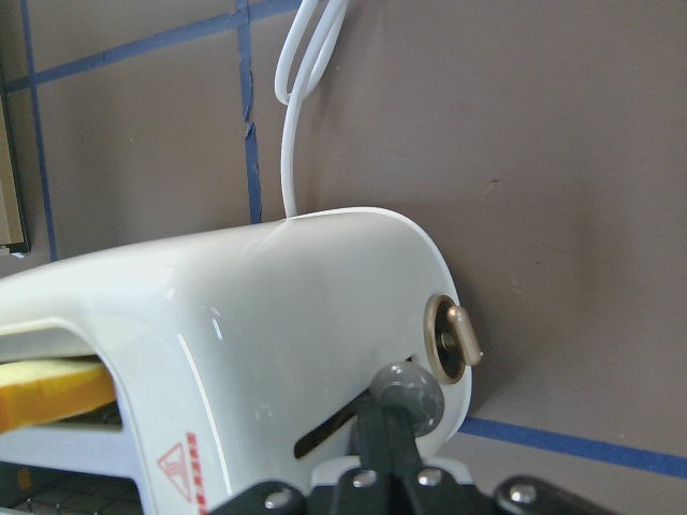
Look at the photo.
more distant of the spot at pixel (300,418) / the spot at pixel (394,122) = spot at pixel (394,122)
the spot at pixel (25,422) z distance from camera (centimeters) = 14
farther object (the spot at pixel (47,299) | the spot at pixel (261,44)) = spot at pixel (261,44)
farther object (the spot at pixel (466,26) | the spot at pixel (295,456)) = spot at pixel (466,26)
